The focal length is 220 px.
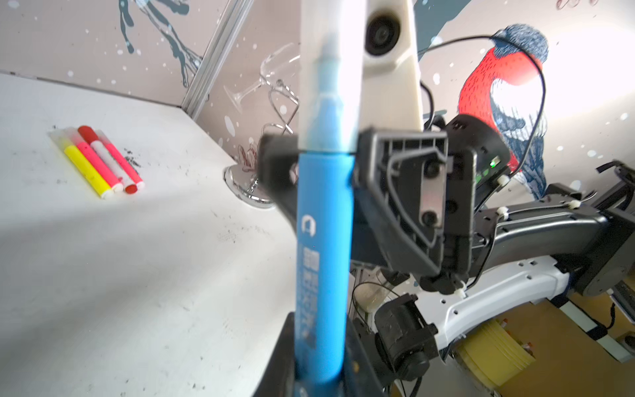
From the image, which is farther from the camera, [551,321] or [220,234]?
[551,321]

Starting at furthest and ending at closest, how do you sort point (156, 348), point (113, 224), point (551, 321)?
point (551, 321) → point (113, 224) → point (156, 348)

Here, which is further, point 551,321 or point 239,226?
point 551,321

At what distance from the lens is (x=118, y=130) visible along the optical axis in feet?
1.433

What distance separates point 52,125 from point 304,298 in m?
0.520

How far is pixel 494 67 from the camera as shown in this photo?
0.496 metres

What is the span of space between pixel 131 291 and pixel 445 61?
699 millimetres

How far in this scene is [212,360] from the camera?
26.1 centimetres

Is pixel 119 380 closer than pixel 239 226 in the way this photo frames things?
Yes

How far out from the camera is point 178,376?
231 millimetres

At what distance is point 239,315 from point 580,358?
2.649 ft

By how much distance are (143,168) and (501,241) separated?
1.797 feet

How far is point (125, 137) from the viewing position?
438 millimetres

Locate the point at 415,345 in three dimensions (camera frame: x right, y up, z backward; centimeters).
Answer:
(13.3, -19.1, -30.0)

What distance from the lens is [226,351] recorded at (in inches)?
10.89

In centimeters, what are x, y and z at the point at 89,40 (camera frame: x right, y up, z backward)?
(-46.6, 29.3, -45.7)

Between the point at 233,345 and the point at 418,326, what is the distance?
25.3cm

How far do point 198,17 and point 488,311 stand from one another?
2.813ft

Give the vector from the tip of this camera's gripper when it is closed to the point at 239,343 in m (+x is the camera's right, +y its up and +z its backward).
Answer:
(-0.100, -0.134, -0.200)

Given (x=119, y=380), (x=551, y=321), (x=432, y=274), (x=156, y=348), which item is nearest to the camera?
(x=432, y=274)

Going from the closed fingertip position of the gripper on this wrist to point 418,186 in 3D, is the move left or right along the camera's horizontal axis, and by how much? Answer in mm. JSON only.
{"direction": "right", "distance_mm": 48}

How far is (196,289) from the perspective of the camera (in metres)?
0.309

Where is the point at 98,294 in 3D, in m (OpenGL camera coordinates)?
(-0.231, -0.101, -0.237)

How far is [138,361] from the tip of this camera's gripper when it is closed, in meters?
0.239

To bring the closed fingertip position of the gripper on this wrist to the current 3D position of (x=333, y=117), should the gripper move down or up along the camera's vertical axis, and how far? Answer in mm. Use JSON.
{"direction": "up", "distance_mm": 67}

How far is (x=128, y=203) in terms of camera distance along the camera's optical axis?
33.7 cm

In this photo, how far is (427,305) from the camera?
0.330 m
